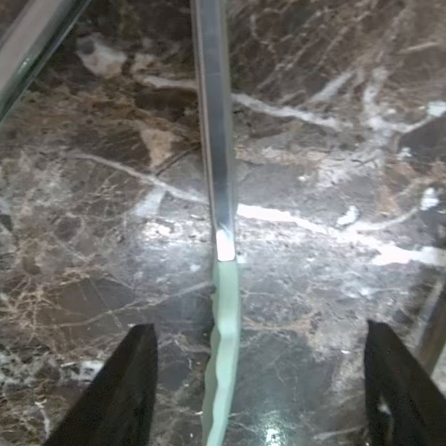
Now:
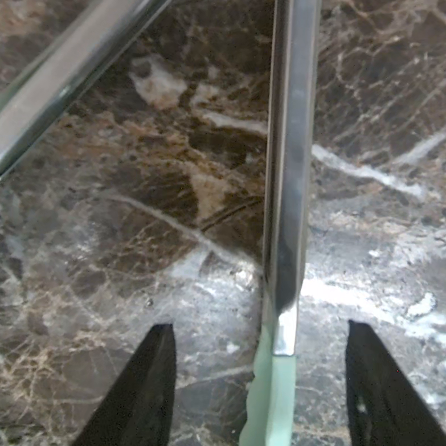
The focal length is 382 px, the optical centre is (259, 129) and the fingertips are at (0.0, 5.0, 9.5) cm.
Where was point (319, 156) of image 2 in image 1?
[246, 103]
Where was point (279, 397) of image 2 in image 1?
[227, 292]
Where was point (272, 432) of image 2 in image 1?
[221, 319]
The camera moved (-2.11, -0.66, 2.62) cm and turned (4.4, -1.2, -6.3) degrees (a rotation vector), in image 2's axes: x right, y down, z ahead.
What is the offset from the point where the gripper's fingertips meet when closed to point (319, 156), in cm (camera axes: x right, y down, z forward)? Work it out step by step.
Match in image 1: (246, 103)
Lens distortion: small
Corrected for the turn = (246, 103) rotated by (-4.4, 1.2, 6.3) degrees = (255, 131)
Disparity in x = 255 - 319 = -64 px
Pixels from centre = 255 - 259 = -4 px
Depth = (focal length · move right - pixels from centre · move ahead) / disparity = (382 · (-2.11) - (-4) · 2.62) / (-64) = (-806.02 - (-10.48)) / (-64) = -795.54 / (-64) = 12.4 cm
Right of the camera = (x - centre x) · depth / focal length = (319 - 259) · 12.4 / 382 = 1.9 cm
Down from the camera = (y - centre y) · depth / focal length = (156 - 129) · 12.4 / 382 = 0.9 cm
From the fingertips = (right, down, depth) - fingertips = (1.9, 0.9, 12.4) - (0.0, 5.0, 9.5) = (1.9, -4.1, 2.9) cm
Between the fingers? no
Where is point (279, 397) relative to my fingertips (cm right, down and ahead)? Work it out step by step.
Match in image 1: (227, 292)
Lens distortion: small
Corrected for the turn = (227, 292) rotated by (-4.4, 1.2, 6.3) degrees = (214, 323)
Disparity in y = 323 - 397 = -74 px
Pixels from centre = 323 - 129 = 194 px
Depth = (focal length · move down - pixels from centre · move ahead) / disparity = (382 · (-0.66) - 194 · 2.62) / (-74) = (-252.12 - 508.28) / (-74) = -760.4 / (-74) = 10.3 cm
Right of the camera ≈ 0.6 cm
Down from the camera ≈ 6.8 cm
From the fingertips = (right, down, depth) - fingertips = (0.6, 6.8, 10.3) - (0.0, 5.0, 9.5) = (0.6, 1.8, 0.8) cm
Between the fingers? no
